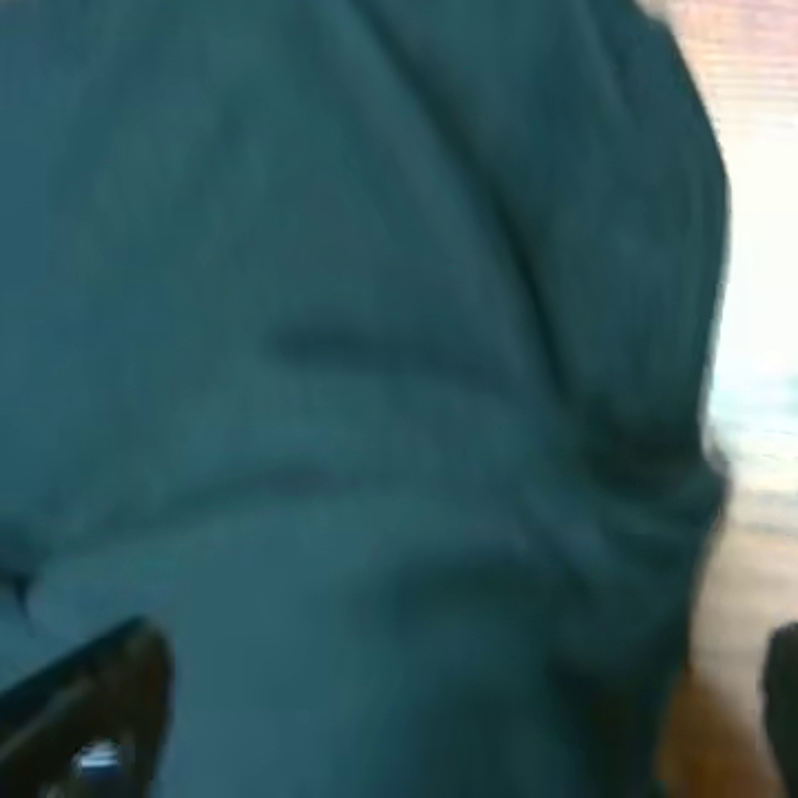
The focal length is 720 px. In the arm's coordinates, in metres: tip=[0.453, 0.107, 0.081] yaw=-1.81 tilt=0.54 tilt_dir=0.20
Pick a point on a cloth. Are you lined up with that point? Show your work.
Cloth: pixel (242, 275)
Going straight down, the gripper lands at: (554, 556)
Gap right in the picture ≈ -0.093 m
Gap up in the picture ≈ 0.076 m
Picture right, in the arm's axes = (cos(yaw), sin(yaw)) = (cos(-1.81), sin(-1.81)) = (-0.237, -0.972)
Picture up, in the arm's axes = (-sin(yaw), cos(yaw)) = (0.972, -0.237)
Move = gap right × picture right + gap up × picture up = -0.093 × (-0.237, -0.972) + 0.076 × (0.972, -0.237) = (0.096, 0.072) m
Target = tip + move = (0.453, 0.107) + (0.096, 0.072) = (0.549, 0.179) m
Distance to move = √(0.096² + 0.072²) = 0.120 m
Lined up (within 0.02 m)? 0.120 ≥ 0.02, so no
